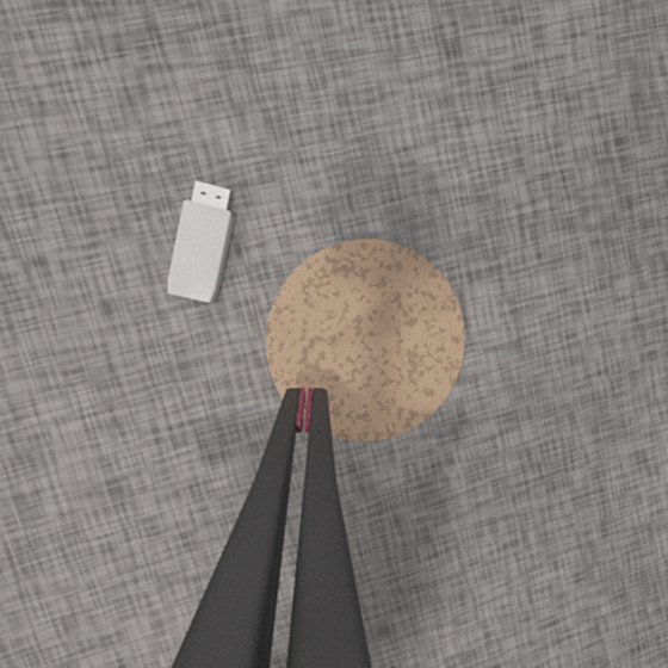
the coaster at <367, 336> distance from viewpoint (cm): 15.1
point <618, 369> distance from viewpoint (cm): 17.3
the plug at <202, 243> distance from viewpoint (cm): 13.6
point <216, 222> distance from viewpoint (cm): 13.6
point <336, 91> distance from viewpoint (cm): 14.6
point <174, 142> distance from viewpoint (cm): 14.0
